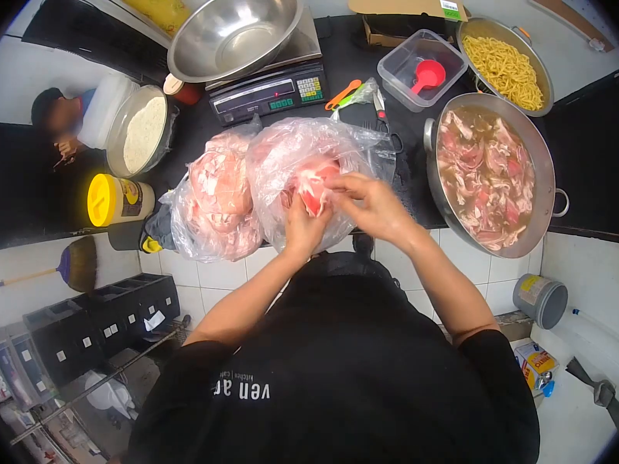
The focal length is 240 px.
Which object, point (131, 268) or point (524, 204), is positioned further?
point (131, 268)

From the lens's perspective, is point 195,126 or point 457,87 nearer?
point 457,87

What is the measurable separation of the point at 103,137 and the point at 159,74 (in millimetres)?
350

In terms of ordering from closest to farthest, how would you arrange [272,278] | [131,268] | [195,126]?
[272,278]
[195,126]
[131,268]

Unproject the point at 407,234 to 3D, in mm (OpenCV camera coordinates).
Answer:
(125, 4, 286)

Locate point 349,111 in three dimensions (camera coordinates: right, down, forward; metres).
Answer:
(0.110, -0.331, 0.585)

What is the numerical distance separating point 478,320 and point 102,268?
2.05 m

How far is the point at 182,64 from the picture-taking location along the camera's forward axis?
45.9 centimetres

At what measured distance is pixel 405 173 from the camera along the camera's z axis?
589 millimetres

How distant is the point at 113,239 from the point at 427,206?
120.2cm

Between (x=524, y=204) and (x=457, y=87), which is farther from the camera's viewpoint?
(x=457, y=87)

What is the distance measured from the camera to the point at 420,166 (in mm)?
576

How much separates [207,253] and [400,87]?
62.0 cm

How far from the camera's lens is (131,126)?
0.68m

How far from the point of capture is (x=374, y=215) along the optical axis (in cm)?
28.7

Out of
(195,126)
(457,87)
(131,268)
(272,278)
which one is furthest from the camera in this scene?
(131,268)

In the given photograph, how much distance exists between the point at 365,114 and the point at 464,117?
269 millimetres

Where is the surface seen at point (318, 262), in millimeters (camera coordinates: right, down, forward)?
(18, 58, 450)

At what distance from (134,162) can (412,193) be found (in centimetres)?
96.6

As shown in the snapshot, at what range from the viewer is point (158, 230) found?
68.6cm

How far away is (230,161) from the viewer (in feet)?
1.73

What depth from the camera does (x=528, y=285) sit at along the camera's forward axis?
41.90 inches

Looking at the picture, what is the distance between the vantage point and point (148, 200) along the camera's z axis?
27.06 inches
